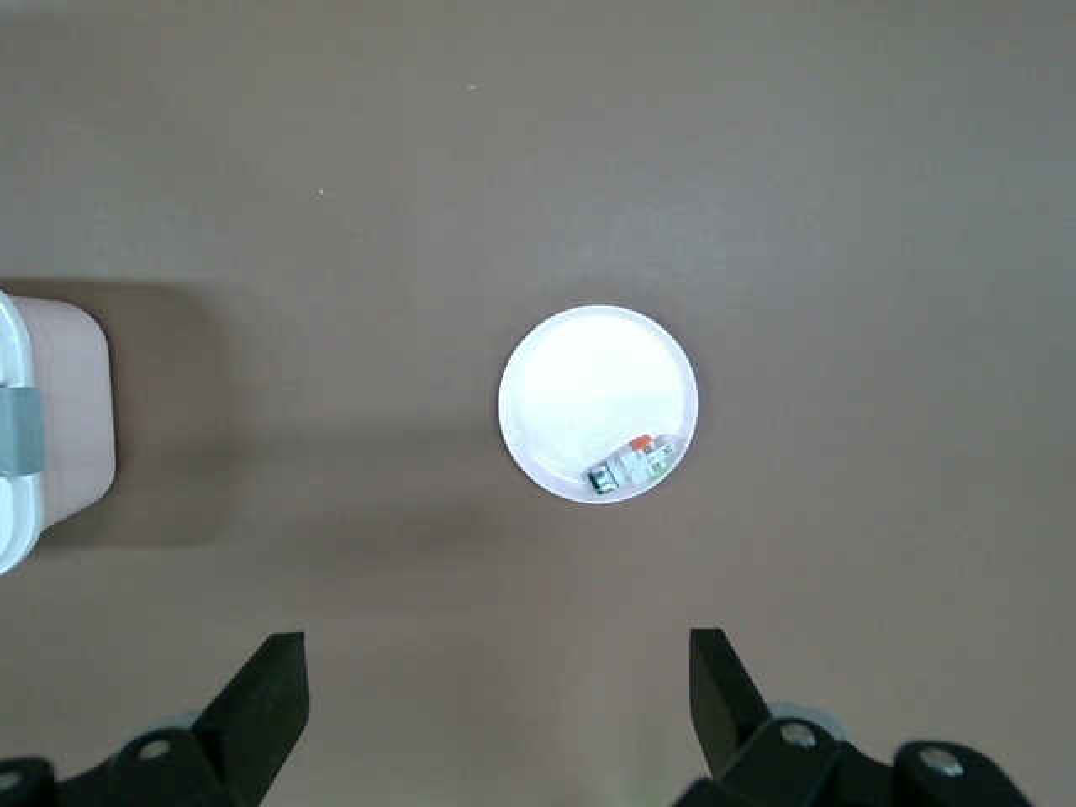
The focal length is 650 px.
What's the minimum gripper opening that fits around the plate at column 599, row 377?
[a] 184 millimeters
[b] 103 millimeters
a

